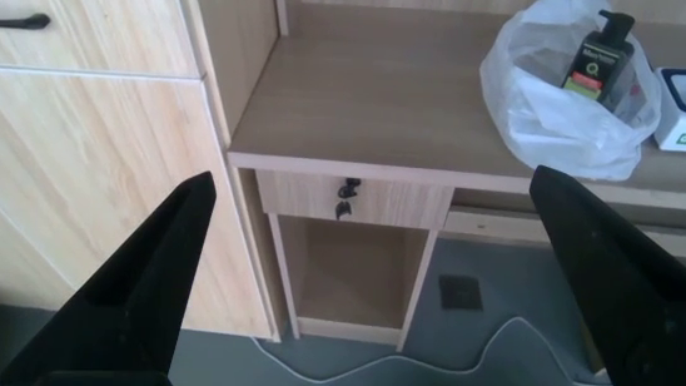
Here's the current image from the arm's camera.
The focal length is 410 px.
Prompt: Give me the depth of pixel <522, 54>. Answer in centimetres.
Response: around 65.2 centimetres

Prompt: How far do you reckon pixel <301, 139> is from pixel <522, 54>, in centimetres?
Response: around 38.4 centimetres

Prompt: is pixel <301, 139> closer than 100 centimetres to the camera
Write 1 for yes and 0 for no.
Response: 1

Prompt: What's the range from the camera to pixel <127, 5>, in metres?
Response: around 0.394 metres

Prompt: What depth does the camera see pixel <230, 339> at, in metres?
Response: around 1.001 metres

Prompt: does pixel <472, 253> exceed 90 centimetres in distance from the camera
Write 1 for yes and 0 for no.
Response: 1

